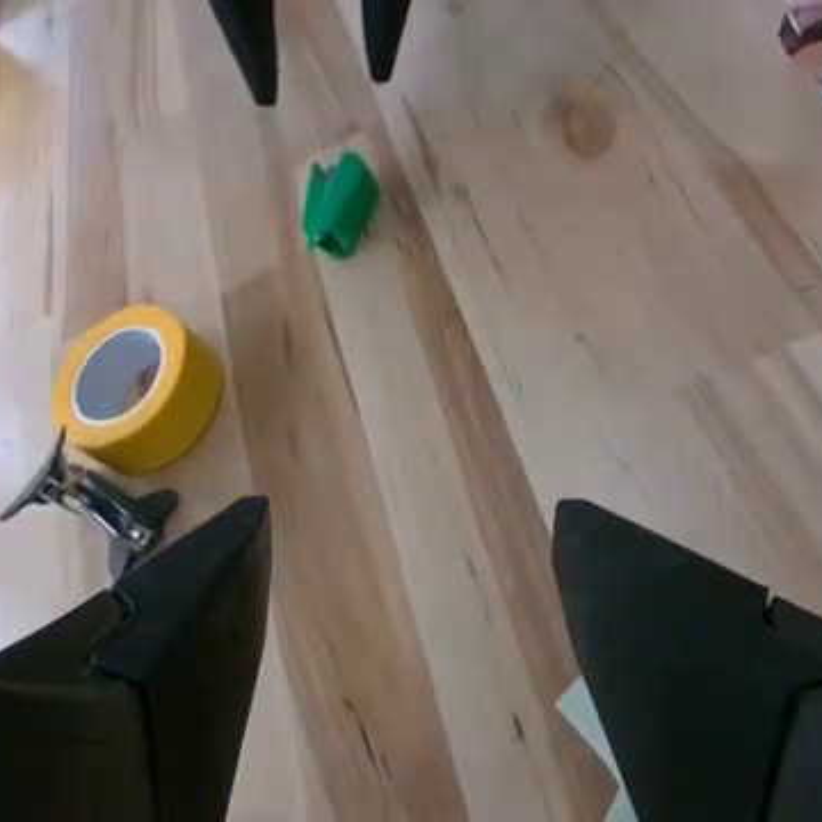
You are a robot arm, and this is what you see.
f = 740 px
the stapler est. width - 2.8 cm
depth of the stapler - 28.1 cm
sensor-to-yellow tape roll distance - 27.1 cm
